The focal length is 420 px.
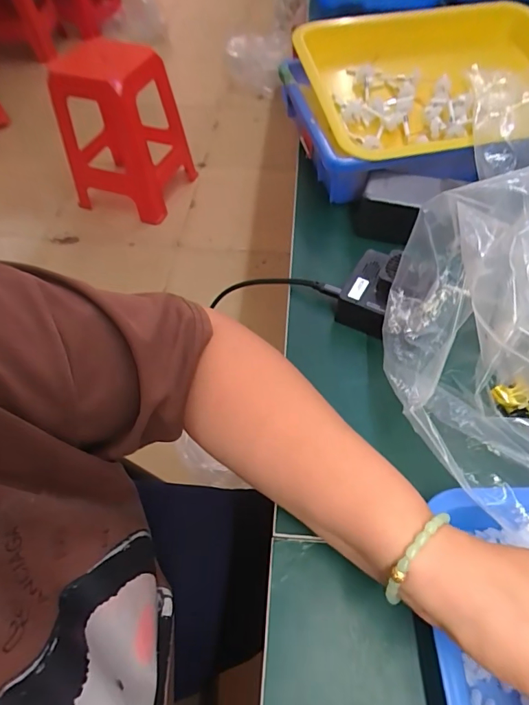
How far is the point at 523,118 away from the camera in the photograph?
47.4 cm

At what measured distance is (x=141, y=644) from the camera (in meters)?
0.280

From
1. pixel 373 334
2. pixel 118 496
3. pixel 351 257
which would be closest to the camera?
pixel 118 496

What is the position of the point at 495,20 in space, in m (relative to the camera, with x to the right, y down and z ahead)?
(0.309, -0.444, 0.566)

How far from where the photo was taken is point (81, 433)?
9.60 inches

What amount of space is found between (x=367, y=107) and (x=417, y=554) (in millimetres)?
479

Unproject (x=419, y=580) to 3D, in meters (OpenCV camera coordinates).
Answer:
(0.075, 0.110, 0.205)

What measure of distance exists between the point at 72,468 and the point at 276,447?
119 millimetres

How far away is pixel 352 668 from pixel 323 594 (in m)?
0.041

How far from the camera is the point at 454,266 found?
33.4cm

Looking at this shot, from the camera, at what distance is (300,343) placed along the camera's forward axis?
0.395 meters

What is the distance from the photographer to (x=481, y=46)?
59.9cm

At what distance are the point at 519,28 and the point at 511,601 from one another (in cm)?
71.1

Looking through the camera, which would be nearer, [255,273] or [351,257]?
[351,257]

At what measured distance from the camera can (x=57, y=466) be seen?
0.233 metres

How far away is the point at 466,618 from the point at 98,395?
0.707 ft

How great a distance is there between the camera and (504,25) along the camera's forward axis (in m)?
0.570

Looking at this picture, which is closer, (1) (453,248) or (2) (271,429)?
(2) (271,429)

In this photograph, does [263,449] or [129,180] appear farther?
[129,180]

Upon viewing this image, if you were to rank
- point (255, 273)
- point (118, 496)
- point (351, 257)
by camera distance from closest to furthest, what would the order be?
point (118, 496)
point (351, 257)
point (255, 273)

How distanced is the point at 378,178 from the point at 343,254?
0.084 meters

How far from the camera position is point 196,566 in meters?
0.559

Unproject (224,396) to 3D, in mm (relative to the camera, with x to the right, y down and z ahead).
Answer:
(-26, 29, 278)
